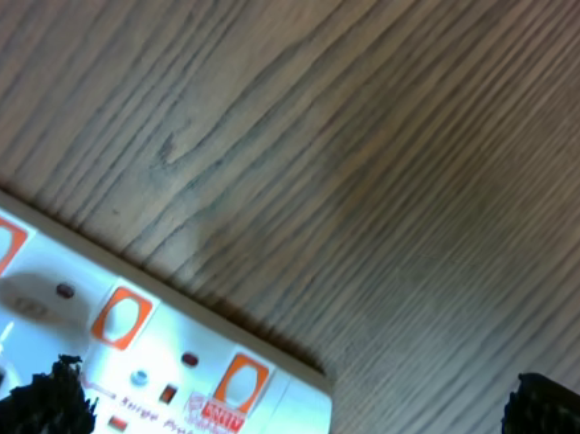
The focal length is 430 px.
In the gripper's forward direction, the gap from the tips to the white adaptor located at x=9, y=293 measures 4.9 cm.
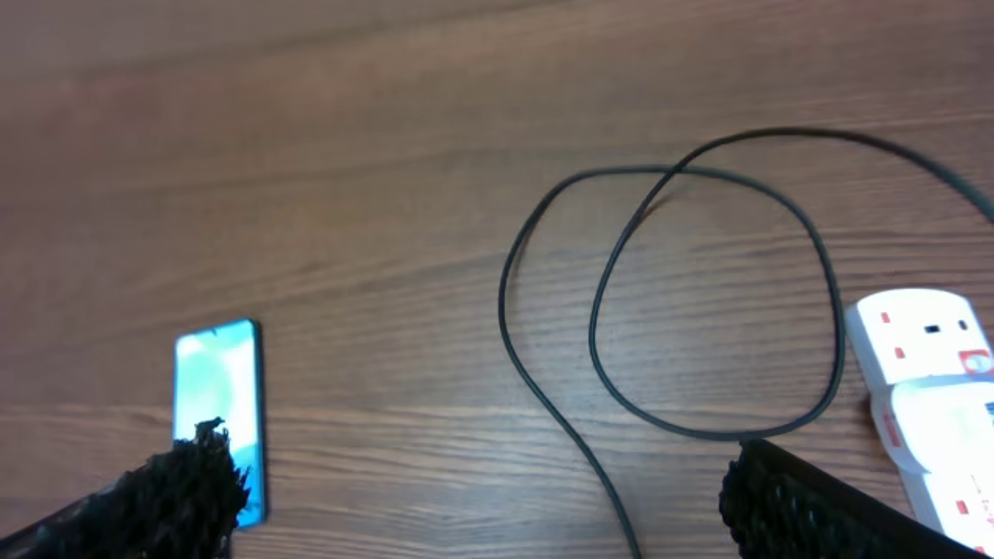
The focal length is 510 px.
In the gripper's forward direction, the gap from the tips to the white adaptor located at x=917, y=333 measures 19.3 cm.
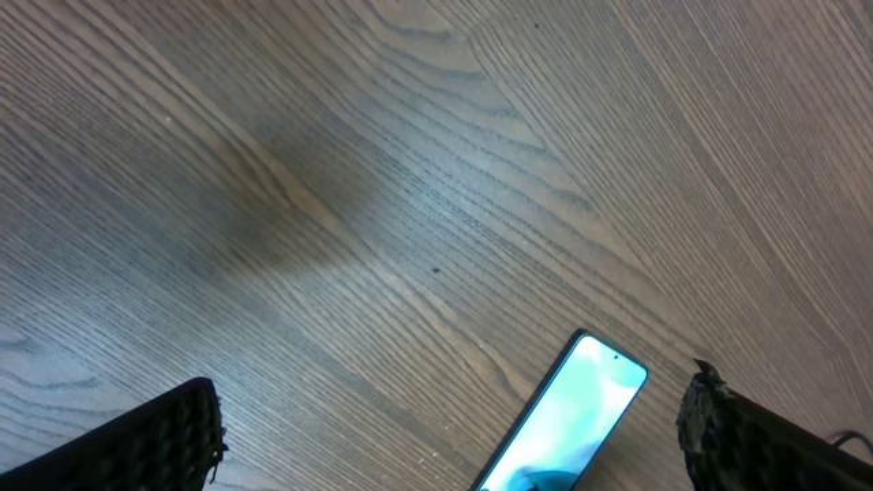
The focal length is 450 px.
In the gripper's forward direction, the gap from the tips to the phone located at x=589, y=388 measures 18.3 cm.
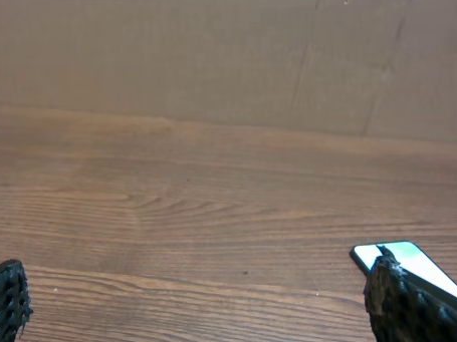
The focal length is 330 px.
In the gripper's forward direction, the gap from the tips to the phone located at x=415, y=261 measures 17.9 cm.
